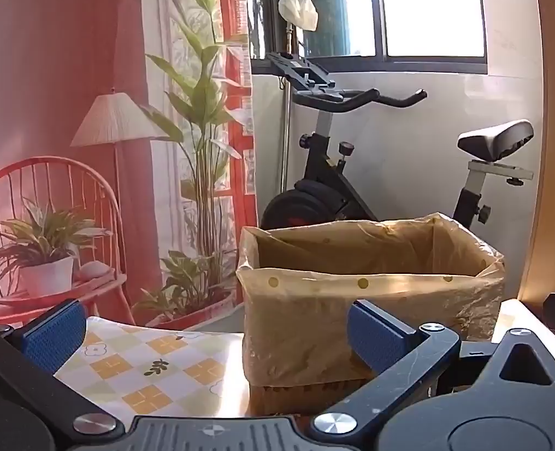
The distance from the camera to the point at [218, 175] minus the distance to the point at [455, 278] comes out to 79.9cm.
The distance from the camera to the point at [273, 8] minus the distance to the point at [234, 285] comes out to 43.1cm.
The distance from the camera to the point at [255, 63] minus the distance to the point at [505, 72] comes out to 51.9cm.
The real-world distance between the point at [505, 72] and the point at [218, 175] is approximately 100.3cm.
